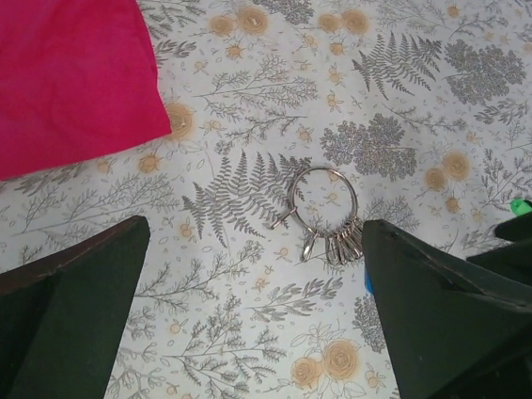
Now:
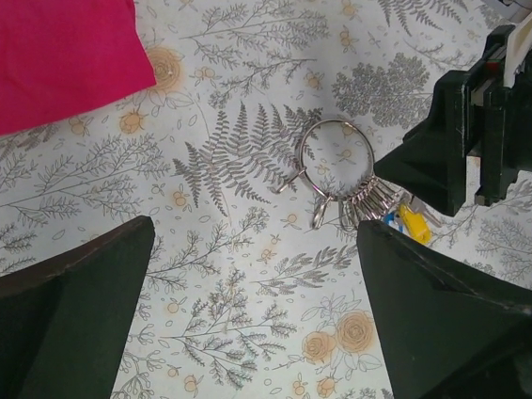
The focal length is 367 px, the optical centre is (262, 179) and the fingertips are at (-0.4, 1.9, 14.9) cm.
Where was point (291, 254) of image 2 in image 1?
[282, 284]
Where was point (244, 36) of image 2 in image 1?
[247, 96]
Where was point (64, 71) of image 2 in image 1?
[96, 120]
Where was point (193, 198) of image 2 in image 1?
[197, 230]
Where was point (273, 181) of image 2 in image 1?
[267, 218]
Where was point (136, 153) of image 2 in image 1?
[151, 190]
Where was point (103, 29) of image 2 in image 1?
[131, 87]
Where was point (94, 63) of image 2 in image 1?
[121, 114]
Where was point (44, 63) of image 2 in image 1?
[81, 113]
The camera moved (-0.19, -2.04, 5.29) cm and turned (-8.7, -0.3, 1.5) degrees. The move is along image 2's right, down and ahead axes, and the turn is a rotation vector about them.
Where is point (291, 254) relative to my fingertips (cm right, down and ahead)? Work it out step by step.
In image 1: (282, 284)
Lens distortion: small
Corrected for the turn = (282, 284) rotated by (8.7, 0.3, -1.5) degrees = (285, 225)
Parallax in y = 225 − 254 = -29 px
Pixels from centre = 225 − 179 = 46 px
Depth = (focal length × move down − pixels from centre × move ahead) ÷ parallax = (367 × (-2.04) − 46 × 5.29) ÷ (-29) = (-748.68 − 243.34) ÷ (-29) = -992.02 ÷ (-29) = 34.2 cm
Right of the camera = (x − centre x) × depth ÷ focal length = (291 − 262) × 34.2 ÷ 367 = 2.7 cm
Down from the camera = (y − centre y) × depth ÷ focal length = (254 − 179) × 34.2 ÷ 367 = 7.0 cm
Offset = (right, down, depth) − fingertips = (2.7, 7.0, 34.2) − (-0.4, 1.9, 14.9) = (3.1, 5.1, 19.3) cm
Between the fingers? no
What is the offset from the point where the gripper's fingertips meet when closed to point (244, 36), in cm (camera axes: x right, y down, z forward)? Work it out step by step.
In image 1: (247, 96)
Lens distortion: small
Corrected for the turn = (247, 96) rotated by (8.7, 0.3, -1.5) degrees = (245, 35)
Parallax in x = 245 − 244 = 1 px, too small to triangulate
Estimated depth ≈ 36.1 cm
Right of the camera = (x − centre x) × depth ÷ focal length = (244 − 262) × 36.1 ÷ 367 = -1.8 cm
Down from the camera = (y − centre y) × depth ÷ focal length = (36 − 179) × 36.1 ÷ 367 = -14.1 cm
Offset = (right, down, depth) − fingertips = (-1.8, -14.1, 36.1) − (-0.4, 1.9, 14.9) = (-1.4, -16.0, 21.2) cm
Between the fingers? no
